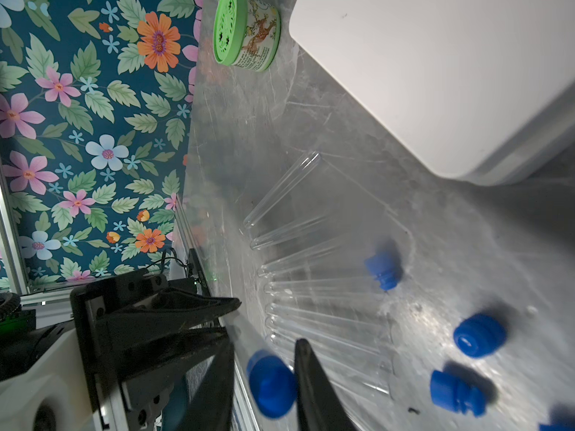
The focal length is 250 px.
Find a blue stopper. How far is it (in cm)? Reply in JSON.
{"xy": [480, 333], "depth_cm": 10.9}
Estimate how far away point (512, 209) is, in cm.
11.1
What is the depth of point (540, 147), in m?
0.088
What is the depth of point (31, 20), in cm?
45.8
